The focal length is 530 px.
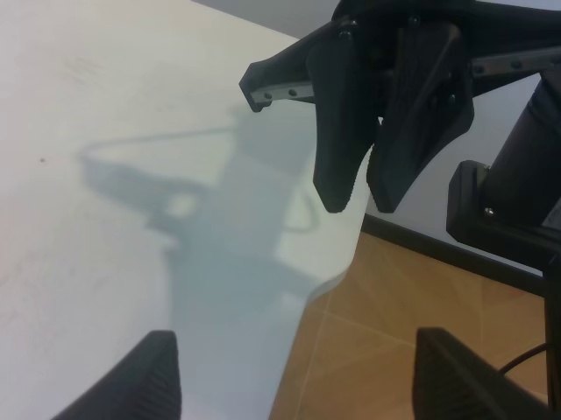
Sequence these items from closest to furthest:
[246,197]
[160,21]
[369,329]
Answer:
1. [246,197]
2. [160,21]
3. [369,329]

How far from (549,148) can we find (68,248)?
319 millimetres

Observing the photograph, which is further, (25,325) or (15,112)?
(15,112)

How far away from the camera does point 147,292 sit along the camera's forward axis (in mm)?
339

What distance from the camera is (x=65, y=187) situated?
0.384 meters

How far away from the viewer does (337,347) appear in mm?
1174

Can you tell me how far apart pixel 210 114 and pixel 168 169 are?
8.5 centimetres

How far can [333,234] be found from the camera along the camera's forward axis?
0.407 meters

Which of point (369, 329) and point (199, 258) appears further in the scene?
point (369, 329)

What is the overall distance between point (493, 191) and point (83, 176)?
303 mm

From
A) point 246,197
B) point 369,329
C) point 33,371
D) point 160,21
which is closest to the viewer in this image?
point 33,371

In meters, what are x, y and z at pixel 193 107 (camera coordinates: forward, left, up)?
(0.480, 0.077, 0.090)

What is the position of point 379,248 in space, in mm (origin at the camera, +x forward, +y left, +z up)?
(1408, -264, -107)

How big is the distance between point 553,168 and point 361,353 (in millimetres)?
894

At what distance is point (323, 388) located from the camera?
3.608 ft

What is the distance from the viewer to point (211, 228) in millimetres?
385

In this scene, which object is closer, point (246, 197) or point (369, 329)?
point (246, 197)

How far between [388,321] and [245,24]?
85.5cm

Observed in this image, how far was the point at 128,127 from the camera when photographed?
1.451 ft

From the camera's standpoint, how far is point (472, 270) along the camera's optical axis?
141.2 centimetres

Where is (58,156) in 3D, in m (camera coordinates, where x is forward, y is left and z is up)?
(0.404, 0.166, 0.039)

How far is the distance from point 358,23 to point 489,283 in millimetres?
1327

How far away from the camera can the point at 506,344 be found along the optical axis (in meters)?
1.281
